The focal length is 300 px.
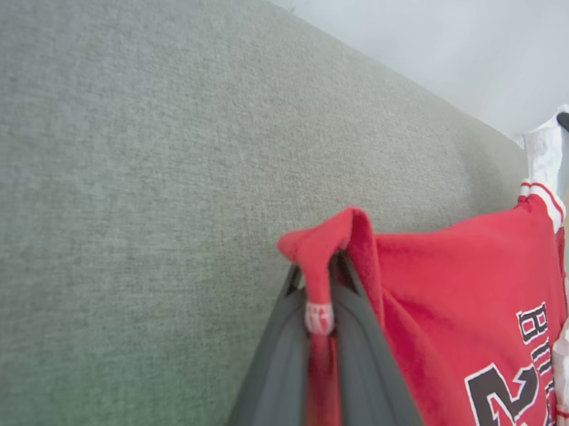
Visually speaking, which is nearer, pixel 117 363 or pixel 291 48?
pixel 117 363

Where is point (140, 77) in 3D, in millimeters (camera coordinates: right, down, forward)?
(-61, -58, 132)

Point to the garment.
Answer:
(461, 280)

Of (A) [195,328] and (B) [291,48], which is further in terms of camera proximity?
(B) [291,48]

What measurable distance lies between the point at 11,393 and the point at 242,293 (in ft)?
0.221

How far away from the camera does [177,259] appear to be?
0.364 ft

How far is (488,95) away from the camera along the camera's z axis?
0.628m

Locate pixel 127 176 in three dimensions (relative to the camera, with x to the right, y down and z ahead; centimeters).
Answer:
(-5.6, -1.3, 11.3)

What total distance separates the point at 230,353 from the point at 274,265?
0.119 ft

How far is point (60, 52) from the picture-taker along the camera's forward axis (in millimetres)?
119

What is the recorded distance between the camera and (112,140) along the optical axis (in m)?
0.116

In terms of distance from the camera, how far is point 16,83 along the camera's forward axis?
10.7 centimetres

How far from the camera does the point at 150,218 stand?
0.111 meters

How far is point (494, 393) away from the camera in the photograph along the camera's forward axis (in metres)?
0.157

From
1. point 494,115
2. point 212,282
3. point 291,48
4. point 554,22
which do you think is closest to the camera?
point 212,282

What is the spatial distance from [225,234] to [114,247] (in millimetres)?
37

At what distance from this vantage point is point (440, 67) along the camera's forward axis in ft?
1.766
